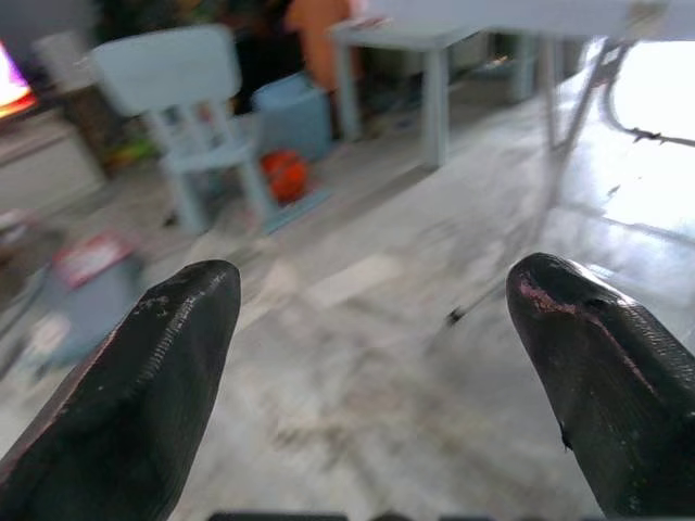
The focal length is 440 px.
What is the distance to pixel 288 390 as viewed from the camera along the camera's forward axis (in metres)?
0.992

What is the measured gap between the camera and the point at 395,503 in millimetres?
803

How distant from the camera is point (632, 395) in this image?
2.50 inches

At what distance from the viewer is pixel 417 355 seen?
1.007 metres

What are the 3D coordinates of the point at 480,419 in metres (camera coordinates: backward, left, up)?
(-0.883, -0.260, -0.318)

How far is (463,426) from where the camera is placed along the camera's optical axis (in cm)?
87.9

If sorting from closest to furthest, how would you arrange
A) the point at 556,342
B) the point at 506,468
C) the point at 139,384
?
the point at 139,384
the point at 556,342
the point at 506,468

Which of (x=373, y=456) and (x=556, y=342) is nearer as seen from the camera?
(x=556, y=342)

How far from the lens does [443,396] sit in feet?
3.035

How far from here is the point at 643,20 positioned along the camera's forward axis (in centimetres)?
40.8

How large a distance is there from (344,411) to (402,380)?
14.1cm

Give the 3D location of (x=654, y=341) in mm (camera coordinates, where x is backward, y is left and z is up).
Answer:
(-64, -44, -12)

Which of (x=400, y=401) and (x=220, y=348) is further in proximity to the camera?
(x=400, y=401)

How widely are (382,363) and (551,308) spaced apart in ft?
3.125

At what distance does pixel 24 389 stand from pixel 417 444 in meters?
0.977

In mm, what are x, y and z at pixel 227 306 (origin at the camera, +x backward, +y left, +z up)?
(-96, 26, -10)

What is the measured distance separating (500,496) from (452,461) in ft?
0.320

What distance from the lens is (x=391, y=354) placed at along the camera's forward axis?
1.020 metres

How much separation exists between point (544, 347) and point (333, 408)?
0.911 metres

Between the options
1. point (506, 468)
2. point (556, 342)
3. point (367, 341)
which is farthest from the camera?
point (367, 341)

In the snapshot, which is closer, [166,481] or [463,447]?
[166,481]

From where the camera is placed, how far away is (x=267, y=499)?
0.833 m

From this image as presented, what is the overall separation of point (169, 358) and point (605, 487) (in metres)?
0.072
